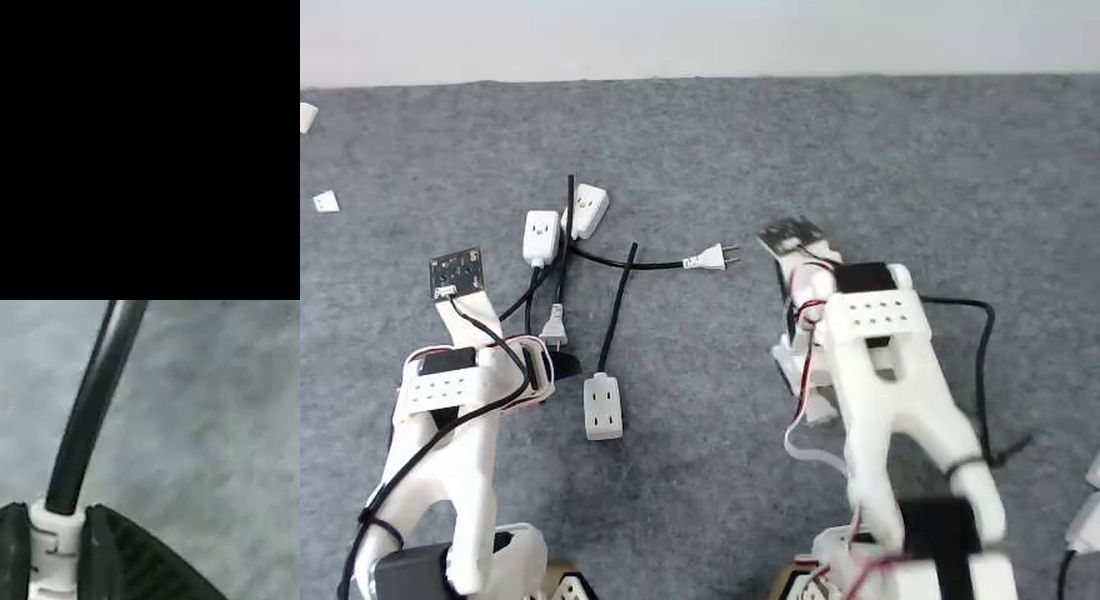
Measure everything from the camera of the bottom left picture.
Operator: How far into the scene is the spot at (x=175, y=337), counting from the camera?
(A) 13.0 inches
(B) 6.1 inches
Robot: (B)
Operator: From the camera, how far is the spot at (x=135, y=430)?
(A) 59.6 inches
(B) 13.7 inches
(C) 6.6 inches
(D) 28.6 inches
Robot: (C)
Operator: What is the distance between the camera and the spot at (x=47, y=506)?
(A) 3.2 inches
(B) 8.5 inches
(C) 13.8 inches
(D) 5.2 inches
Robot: (D)
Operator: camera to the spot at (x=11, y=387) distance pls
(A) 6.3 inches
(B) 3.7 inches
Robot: (A)
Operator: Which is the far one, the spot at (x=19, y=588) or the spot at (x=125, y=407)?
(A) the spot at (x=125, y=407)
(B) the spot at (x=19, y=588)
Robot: (A)
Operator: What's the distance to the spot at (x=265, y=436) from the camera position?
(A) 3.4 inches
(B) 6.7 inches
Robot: (B)
